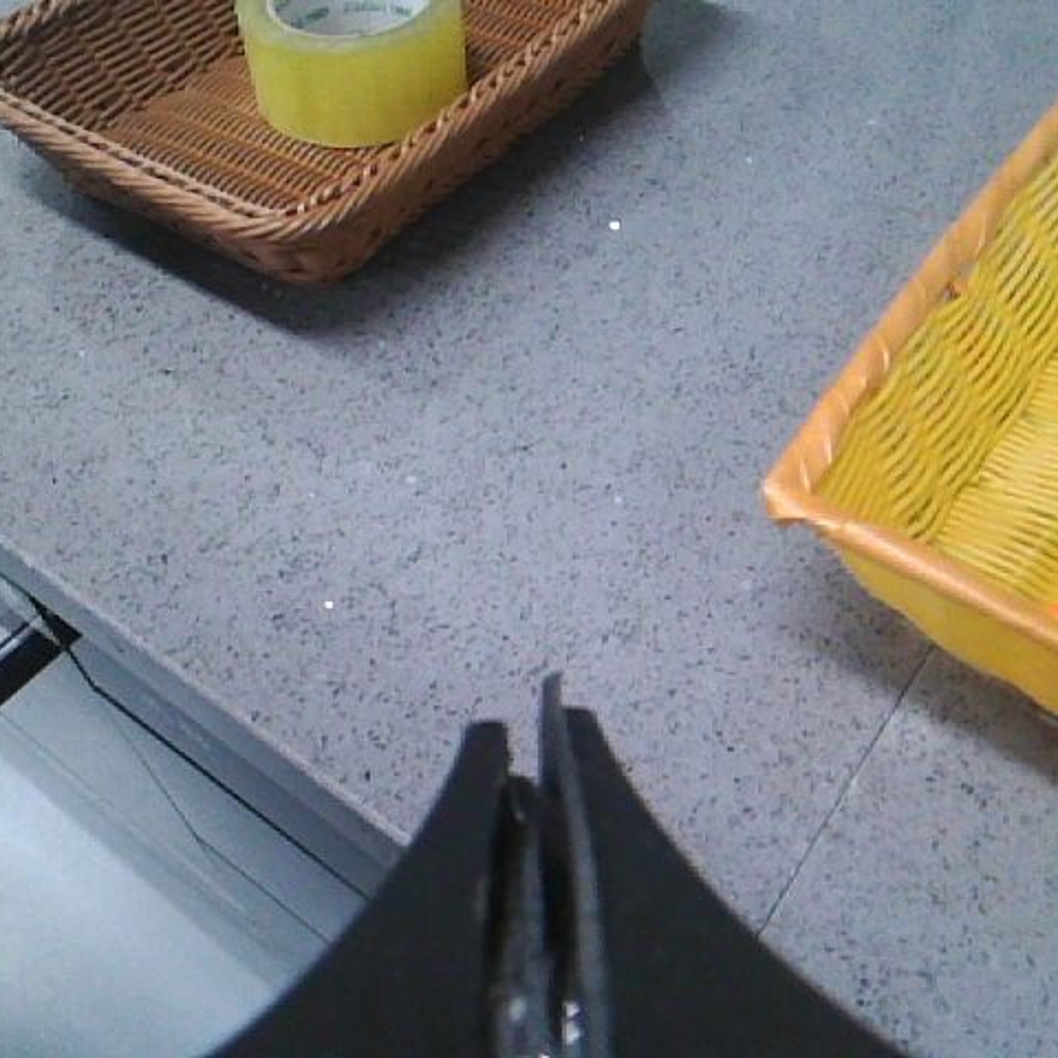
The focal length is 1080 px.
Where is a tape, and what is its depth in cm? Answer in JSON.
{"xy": [347, 71], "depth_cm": 50.6}
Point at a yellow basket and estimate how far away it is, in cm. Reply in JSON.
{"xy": [1012, 457], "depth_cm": 39.1}
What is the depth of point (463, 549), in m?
0.393
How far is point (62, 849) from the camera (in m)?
1.206
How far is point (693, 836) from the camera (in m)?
0.322
